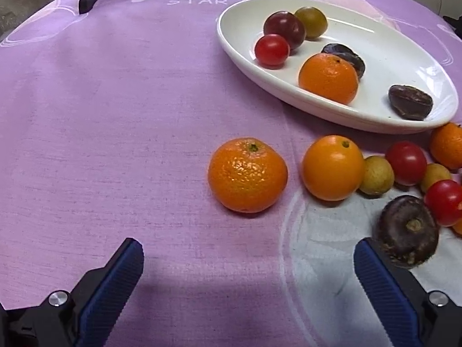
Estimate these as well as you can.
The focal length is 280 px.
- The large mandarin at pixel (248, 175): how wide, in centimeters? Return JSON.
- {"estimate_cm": 4}
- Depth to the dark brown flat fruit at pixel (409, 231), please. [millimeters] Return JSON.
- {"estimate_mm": 132}
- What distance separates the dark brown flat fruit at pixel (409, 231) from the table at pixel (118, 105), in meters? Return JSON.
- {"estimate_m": 0.22}
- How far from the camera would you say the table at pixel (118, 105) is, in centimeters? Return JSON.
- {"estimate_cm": 20}
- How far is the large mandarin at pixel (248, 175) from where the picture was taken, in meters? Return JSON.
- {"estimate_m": 0.14}
